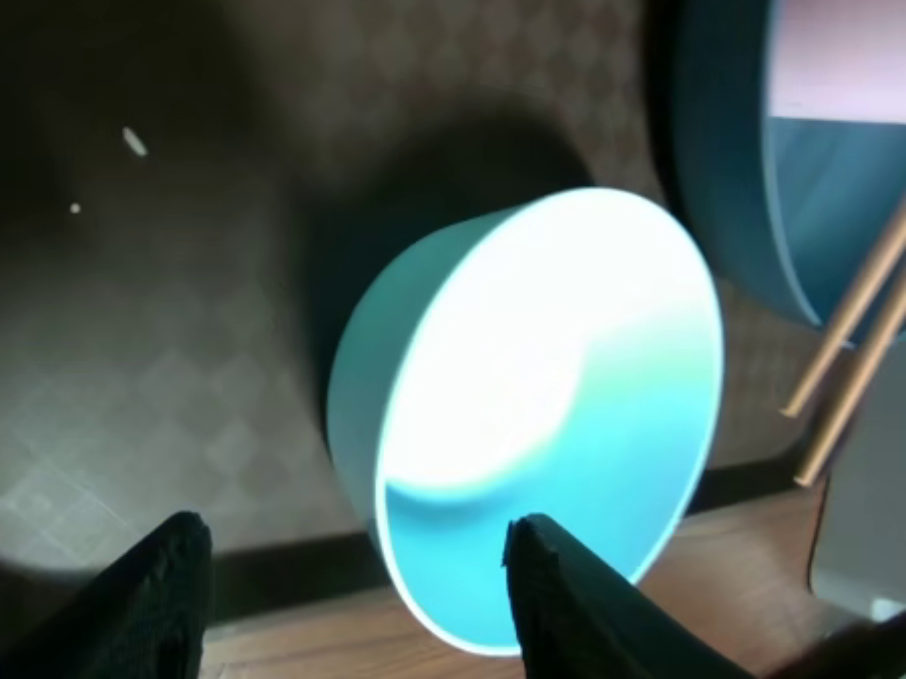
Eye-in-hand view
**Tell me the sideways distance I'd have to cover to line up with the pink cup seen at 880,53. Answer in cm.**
Right: 14.2 centimetres.

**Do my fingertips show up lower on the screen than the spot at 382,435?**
Yes.

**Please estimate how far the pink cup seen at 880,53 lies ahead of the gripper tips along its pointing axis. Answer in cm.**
11.7 centimetres.

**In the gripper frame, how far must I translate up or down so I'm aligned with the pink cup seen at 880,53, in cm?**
Up: 6.0 centimetres.

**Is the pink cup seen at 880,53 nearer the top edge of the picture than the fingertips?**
Yes.

